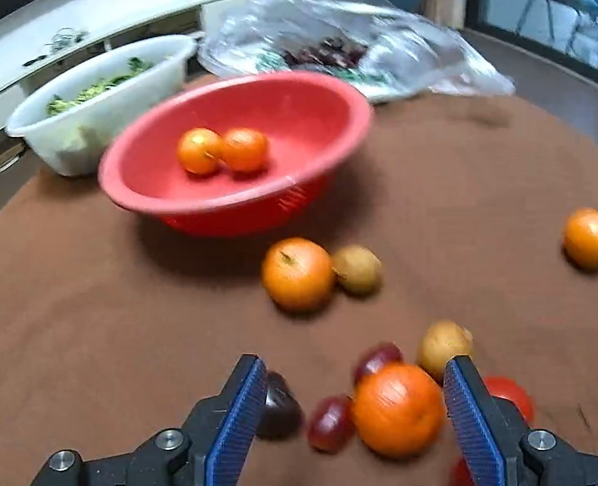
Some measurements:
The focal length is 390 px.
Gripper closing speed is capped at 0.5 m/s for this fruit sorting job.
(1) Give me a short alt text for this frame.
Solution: Gripper over assorted fruit on a brown surface
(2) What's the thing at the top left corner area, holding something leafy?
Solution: It's a white, translucent plastic basin or bowl.
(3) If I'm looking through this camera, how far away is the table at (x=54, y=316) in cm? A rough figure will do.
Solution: 24 cm.
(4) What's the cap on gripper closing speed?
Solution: The gripper closing speed is capped at 0.5 m/s.
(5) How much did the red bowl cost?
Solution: Can't tell price from a photo.
